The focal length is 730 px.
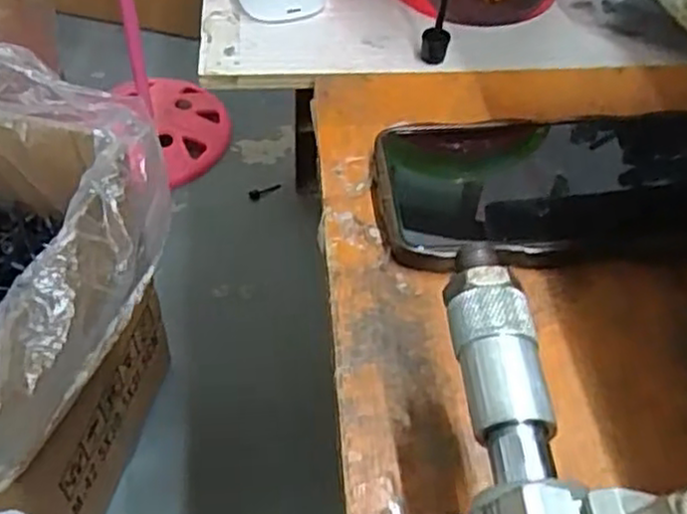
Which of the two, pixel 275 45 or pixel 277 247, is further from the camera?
pixel 277 247

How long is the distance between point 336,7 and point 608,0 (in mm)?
156

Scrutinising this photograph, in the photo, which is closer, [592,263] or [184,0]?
[592,263]

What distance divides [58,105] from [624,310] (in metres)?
0.662

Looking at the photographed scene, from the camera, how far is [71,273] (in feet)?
2.007

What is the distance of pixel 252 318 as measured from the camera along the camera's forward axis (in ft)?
3.939

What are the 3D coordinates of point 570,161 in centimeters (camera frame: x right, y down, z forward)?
(15.5, -6.7, 52.6)

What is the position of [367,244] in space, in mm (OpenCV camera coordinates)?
(10, -6, 327)

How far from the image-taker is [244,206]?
4.166 feet

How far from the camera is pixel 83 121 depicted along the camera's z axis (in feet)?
2.496

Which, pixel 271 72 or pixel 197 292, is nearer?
pixel 271 72

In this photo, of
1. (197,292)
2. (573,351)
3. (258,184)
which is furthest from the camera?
(258,184)

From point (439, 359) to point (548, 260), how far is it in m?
0.068

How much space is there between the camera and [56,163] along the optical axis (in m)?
0.767

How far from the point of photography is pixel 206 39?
0.410 metres

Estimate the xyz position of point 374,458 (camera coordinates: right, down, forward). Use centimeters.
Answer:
(1.0, 7.1, 27.0)

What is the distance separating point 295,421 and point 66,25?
3.427 ft

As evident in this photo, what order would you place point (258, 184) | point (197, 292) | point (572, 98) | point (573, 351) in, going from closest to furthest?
1. point (573, 351)
2. point (572, 98)
3. point (197, 292)
4. point (258, 184)

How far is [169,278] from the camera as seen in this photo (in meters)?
1.196

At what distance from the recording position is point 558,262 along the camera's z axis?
323 millimetres

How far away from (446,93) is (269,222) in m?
0.891

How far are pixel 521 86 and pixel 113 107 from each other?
0.504m

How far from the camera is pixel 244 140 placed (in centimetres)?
135.7
